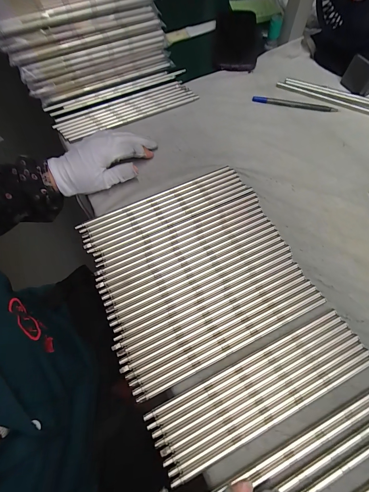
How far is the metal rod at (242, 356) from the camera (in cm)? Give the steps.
Opposite edges: (140, 409), (329, 306)
Real size ≈ 22.0 cm
Size in the image = √((329 - 140)² + (409 - 306)²) = 215 px
Focal length ≈ 260 px
Distance from the camera = focal length · real size / size in the image = 260 · 22.0 / 215 = 26.6 cm
